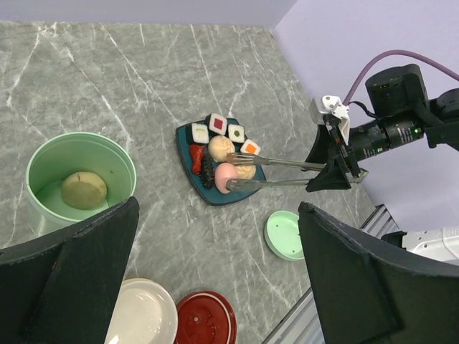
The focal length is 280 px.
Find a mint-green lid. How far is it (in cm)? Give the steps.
Position in the image: (281, 229)
Edges: (279, 210), (286, 259)
Size in pixels = √((286 − 279)² + (259 − 210)²) = 49 px
Physical size ≈ 11.0 cm
Depth = focal length × physical size / size in pixels = 280 × 11.0 / 49 = 62.9 cm
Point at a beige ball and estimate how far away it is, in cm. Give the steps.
Position in the image: (83, 190)
Edges: (61, 190), (106, 190)
Size in pixels = 106 − 61 = 45 px
Physical size ≈ 5.9 cm
Depth = focal length × physical size / size in pixels = 280 × 5.9 / 45 = 36.7 cm
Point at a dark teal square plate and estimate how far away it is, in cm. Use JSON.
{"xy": [212, 196], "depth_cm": 53.8}
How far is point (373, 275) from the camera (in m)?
0.07
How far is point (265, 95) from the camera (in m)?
0.79
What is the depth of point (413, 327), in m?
0.06
